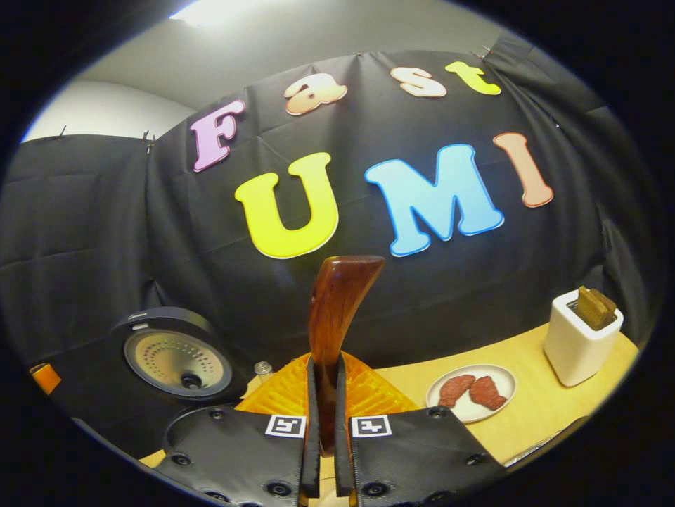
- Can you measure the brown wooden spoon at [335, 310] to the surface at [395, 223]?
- 578 mm
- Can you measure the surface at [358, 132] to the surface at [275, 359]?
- 945 mm
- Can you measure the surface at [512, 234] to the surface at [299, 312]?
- 756 mm
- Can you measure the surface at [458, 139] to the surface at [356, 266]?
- 767 mm
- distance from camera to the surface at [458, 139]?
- 585 mm
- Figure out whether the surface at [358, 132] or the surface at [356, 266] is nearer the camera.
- the surface at [356, 266]
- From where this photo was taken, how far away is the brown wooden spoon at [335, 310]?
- 104 mm
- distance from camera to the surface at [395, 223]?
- 641 mm
